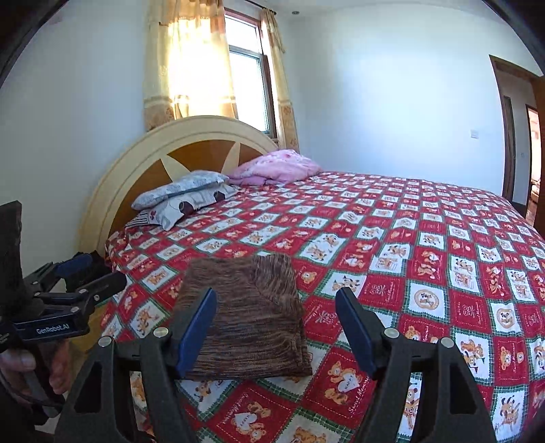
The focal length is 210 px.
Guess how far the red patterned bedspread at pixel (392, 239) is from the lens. 19.8 in.
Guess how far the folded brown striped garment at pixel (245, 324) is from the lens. 11.1 in.
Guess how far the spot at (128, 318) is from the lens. 13.3 in.
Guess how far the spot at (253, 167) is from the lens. 54.2 in.
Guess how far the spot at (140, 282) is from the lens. 17.0 in.
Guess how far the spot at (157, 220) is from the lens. 31.9 in.
